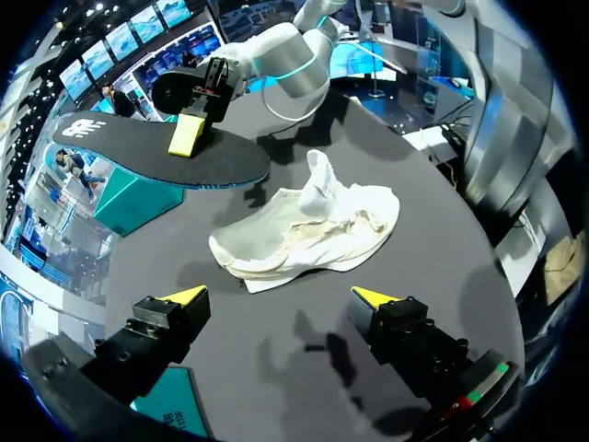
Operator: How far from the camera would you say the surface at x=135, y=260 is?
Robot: 41.3 centimetres
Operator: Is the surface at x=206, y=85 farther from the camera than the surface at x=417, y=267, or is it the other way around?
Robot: The surface at x=417, y=267
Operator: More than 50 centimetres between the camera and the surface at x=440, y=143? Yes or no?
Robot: Yes
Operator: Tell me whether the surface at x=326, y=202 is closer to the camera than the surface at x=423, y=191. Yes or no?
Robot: Yes
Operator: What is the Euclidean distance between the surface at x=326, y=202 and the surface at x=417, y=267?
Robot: 19.4 centimetres
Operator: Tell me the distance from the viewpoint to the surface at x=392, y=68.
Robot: 225.8 centimetres
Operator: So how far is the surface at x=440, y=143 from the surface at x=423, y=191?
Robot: 60.6 centimetres
